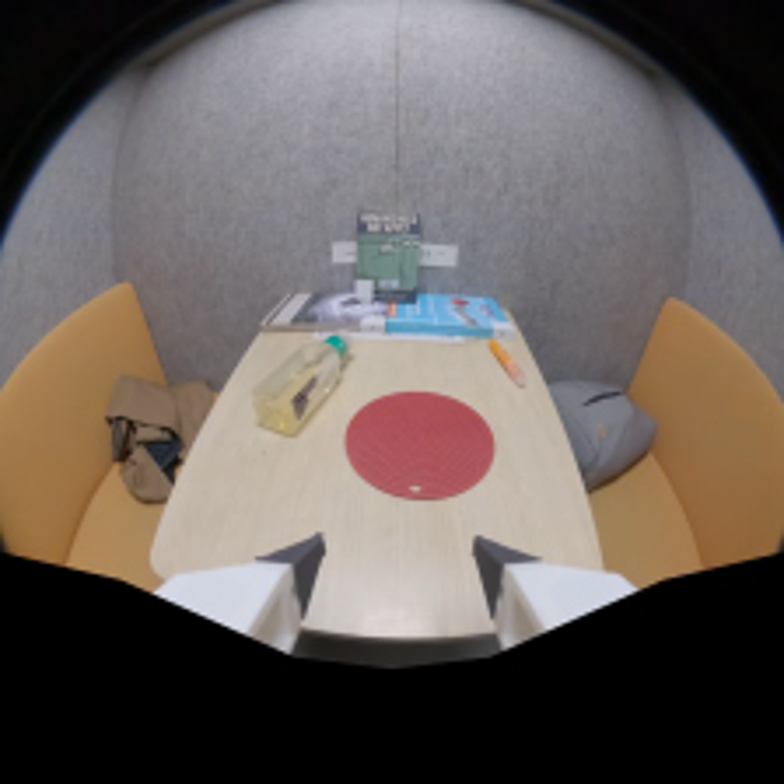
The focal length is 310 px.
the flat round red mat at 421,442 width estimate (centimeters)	16.6
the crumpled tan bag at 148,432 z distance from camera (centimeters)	59.7
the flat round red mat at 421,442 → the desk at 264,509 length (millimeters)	188
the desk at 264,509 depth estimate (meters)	0.271
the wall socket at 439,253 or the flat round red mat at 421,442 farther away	wall socket
